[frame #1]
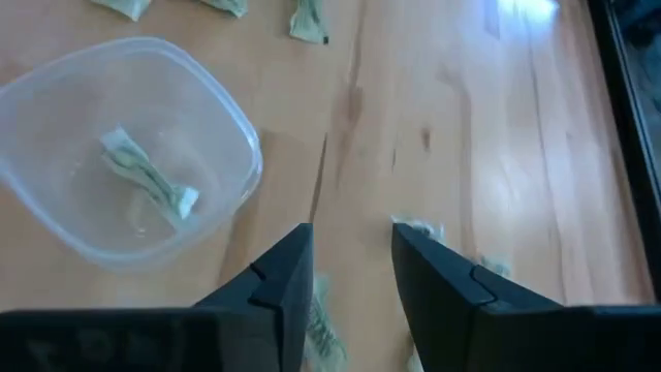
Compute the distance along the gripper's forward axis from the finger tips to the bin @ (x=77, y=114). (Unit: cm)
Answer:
I'd say 7.4 cm.
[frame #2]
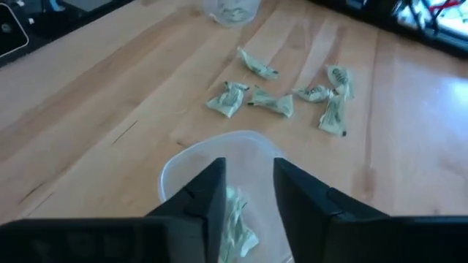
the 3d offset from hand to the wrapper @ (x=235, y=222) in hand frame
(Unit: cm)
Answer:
Travel 0.8 cm left, 6.4 cm down and 3.8 cm forward.
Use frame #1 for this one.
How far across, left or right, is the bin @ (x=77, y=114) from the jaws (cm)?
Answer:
Something like 13.7 cm left.
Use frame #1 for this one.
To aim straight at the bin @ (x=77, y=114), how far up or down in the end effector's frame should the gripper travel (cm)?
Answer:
3.0 cm up.
